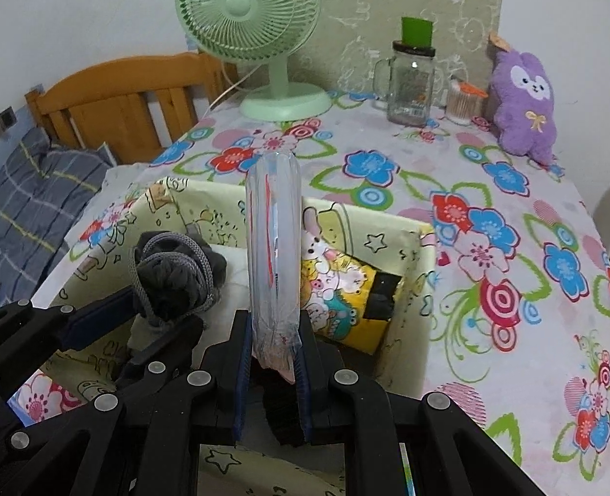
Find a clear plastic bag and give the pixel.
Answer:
(274, 231)

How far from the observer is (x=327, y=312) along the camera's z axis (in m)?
0.171

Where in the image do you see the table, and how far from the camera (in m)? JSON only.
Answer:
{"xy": [516, 280], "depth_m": 0.253}

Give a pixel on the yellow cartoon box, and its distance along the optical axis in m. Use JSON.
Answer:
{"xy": [413, 261], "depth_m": 0.167}

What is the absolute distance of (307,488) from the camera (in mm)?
83

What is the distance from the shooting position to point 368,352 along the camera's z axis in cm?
17.1

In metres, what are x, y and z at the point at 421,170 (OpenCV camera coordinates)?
(0.157, -0.101, 0.374)

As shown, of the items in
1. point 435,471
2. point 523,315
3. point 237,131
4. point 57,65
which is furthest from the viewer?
point 57,65

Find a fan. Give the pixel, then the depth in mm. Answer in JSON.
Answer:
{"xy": [252, 21], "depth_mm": 322}

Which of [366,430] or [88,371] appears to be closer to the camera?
[366,430]

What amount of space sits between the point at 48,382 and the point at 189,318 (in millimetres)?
189

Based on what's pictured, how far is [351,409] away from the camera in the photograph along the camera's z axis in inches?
2.81

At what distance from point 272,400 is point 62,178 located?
927 mm

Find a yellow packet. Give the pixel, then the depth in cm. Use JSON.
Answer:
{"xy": [346, 300], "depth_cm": 17.3}

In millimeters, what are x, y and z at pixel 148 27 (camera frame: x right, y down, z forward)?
(-369, -555, 523)

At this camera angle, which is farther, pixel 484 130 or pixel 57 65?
pixel 57 65

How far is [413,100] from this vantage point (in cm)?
42.6

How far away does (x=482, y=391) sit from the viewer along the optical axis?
0.610 feet

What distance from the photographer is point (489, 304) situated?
23.7 cm

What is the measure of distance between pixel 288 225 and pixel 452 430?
9.5cm

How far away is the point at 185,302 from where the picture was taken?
146 mm

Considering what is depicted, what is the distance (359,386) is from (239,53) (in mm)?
458
